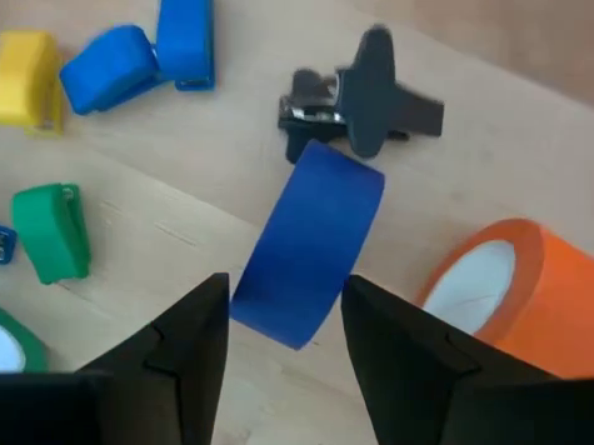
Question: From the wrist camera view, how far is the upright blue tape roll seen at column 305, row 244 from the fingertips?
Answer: Roughly 0.7in.

